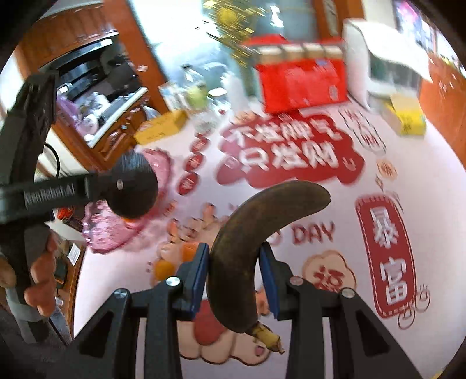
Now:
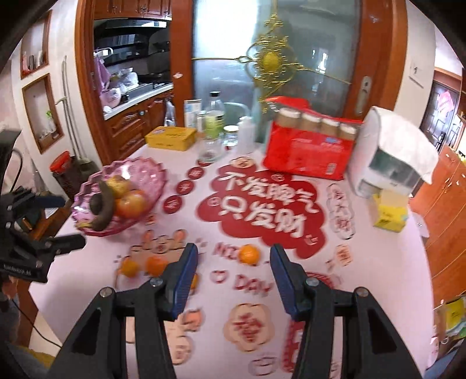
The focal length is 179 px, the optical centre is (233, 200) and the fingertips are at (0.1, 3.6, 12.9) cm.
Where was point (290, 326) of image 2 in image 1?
[369, 263]
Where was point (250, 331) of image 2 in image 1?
[333, 287]
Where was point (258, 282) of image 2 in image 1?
[318, 228]
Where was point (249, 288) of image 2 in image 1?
[310, 238]
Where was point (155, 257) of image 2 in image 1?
[188, 246]
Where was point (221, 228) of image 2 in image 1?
[251, 184]
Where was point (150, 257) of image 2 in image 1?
[183, 248]
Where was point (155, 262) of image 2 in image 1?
[190, 251]
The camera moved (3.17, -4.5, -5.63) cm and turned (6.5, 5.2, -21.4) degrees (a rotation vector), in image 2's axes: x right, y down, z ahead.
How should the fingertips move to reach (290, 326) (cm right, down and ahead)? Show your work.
Match in image 1: (369, 263)
Lens distortion: too large to triangulate
Estimated depth: about 25.0 cm
Right of the camera: about 10.3 cm
Down from the camera: about 22.4 cm
Offset = (right, down, depth) - fingertips = (10.3, 22.4, 25.0) - (0.1, 3.6, 12.9) = (10.2, 18.8, 12.1) cm
Between the fingers? no
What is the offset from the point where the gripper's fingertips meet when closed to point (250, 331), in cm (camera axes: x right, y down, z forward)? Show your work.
Match in image 1: (333, 287)
Lens distortion: too large to triangulate
Estimated depth: about 24.4 cm
Right of the camera: about 3.0 cm
Down from the camera: about 22.4 cm
Offset = (right, down, depth) - fingertips = (3.0, 22.4, 24.4) - (0.1, 3.6, 12.9) = (2.9, 18.8, 11.5) cm
Between the fingers? no
